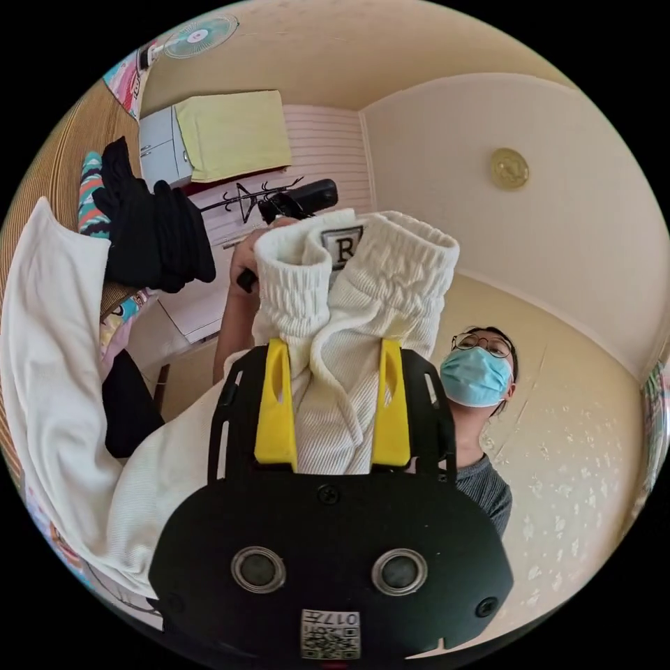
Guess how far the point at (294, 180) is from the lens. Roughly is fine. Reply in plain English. Seen from the camera, the point at (294, 180) lies at a depth of 1.9 m.
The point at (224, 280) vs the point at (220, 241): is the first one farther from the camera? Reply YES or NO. YES.
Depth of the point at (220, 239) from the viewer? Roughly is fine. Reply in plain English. The point at (220, 239) lies at roughly 1.8 m from the camera.
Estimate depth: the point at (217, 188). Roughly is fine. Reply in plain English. From where the picture was taken, the point at (217, 188) is about 1.4 m away.
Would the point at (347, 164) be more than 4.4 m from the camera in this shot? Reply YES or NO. NO.
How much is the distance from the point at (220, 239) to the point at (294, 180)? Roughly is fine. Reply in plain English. Between the point at (220, 239) and the point at (294, 180), the distance is 1.2 m.
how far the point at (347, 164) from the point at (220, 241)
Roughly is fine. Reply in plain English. As the crow flies, the point at (347, 164) to the point at (220, 241) is 2.0 m.
